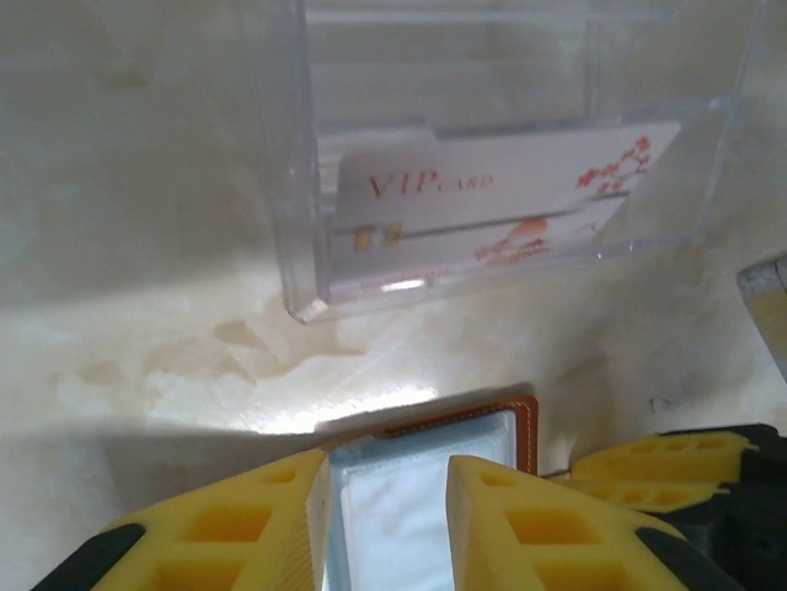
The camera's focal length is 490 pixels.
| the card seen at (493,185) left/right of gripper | Right |
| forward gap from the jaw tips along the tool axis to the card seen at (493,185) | 5 centimeters |
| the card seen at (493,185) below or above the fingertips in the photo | Above |
